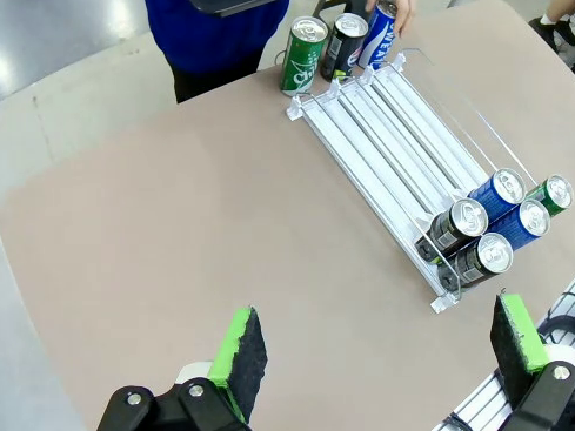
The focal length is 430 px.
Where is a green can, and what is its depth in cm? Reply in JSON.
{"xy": [307, 35], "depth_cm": 56.2}
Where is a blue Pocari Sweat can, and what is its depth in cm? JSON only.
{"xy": [522, 226], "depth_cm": 51.2}
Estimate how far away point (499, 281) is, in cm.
63.1
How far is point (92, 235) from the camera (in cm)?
49.6
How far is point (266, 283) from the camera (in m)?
0.539
